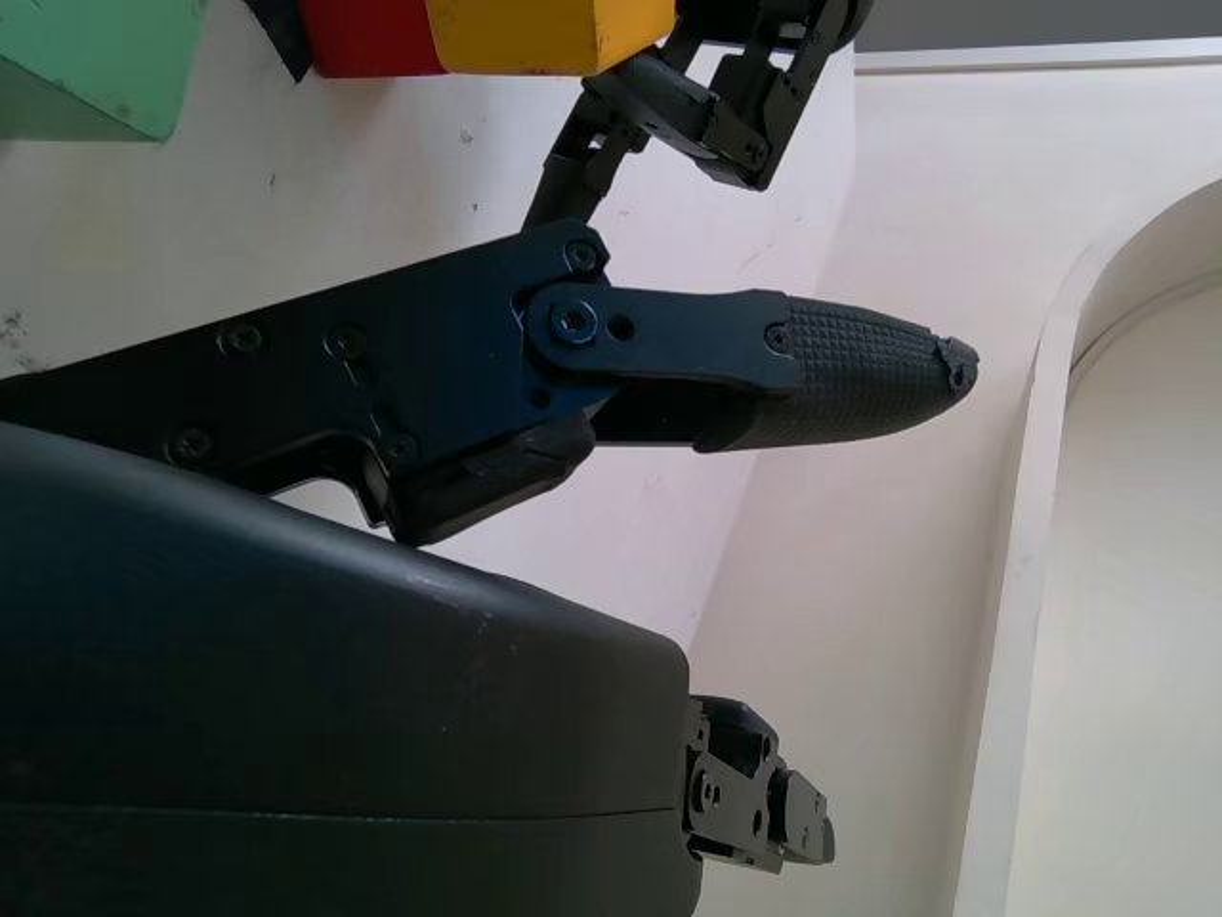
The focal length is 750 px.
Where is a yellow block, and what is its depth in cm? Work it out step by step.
Location: (482, 37)
Opposite edges: (434, 37), (659, 37)
Apparent span = 659 - 434 = 225 px
True span ≈ 5.8 cm
Depth = focal length × true span / apparent span = 750 × 5.8 / 225 = 19.3 cm
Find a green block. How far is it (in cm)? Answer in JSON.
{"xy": [90, 67], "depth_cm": 12.2}
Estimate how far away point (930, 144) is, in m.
0.97
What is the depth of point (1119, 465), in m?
0.74
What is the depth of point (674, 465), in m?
0.57
